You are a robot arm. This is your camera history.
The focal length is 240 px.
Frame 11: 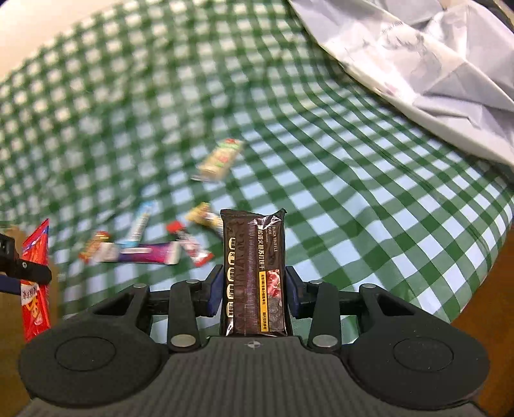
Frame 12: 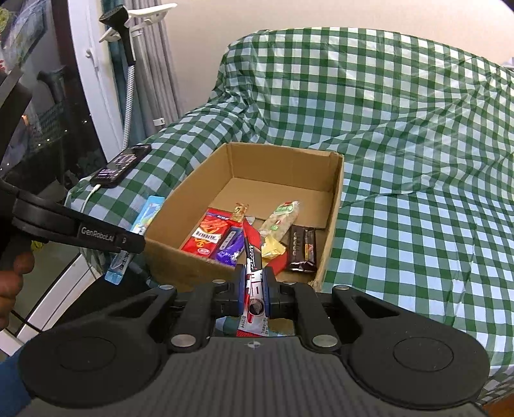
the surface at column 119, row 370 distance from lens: 40 mm
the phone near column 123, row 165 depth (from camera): 438 mm
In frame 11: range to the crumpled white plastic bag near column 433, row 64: 457 mm
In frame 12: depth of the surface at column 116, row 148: 1085 mm
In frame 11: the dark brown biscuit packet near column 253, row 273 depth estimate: 126 mm
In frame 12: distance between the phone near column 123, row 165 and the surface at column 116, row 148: 830 mm
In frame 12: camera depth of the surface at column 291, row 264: 375 mm
